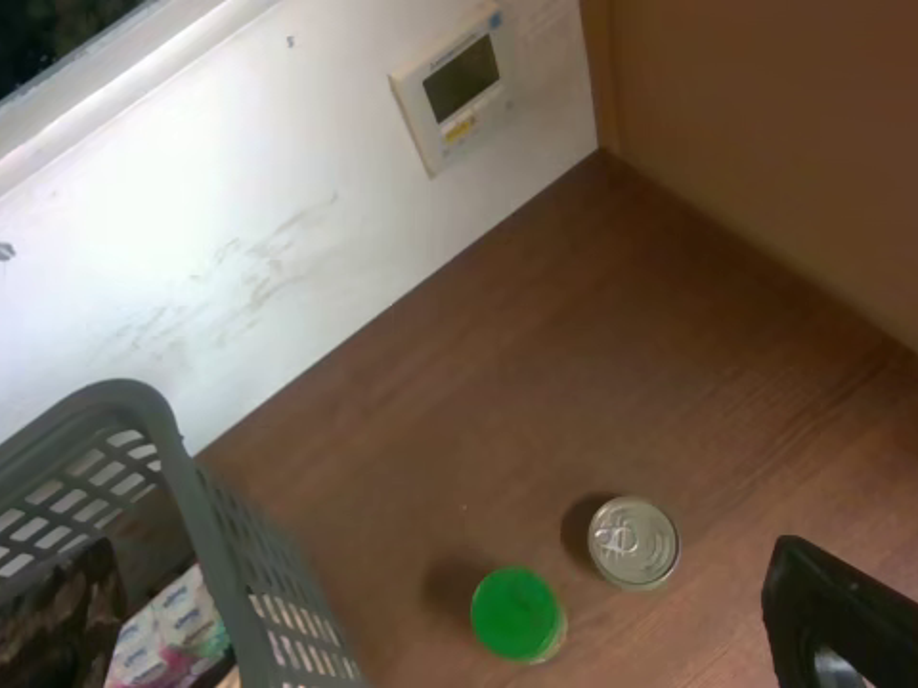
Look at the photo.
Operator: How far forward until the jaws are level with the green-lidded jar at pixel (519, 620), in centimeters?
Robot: 26.9
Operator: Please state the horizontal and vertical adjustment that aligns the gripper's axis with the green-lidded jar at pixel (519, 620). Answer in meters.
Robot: 0.053 right, 0.317 down
